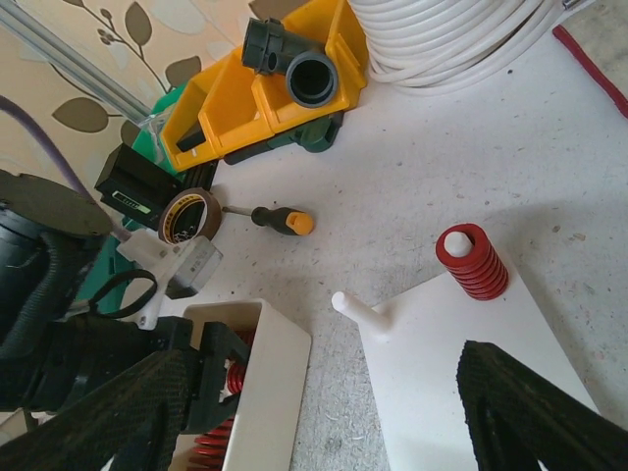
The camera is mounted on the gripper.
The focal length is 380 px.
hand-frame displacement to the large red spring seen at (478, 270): right: 0.09 m, down: 0.05 m, forward: 0.12 m
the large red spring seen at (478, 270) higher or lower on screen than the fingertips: higher
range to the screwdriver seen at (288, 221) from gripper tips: 0.30 m
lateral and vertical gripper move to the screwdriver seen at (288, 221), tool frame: left: 0.03 m, down: 0.09 m
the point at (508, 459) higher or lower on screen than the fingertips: lower
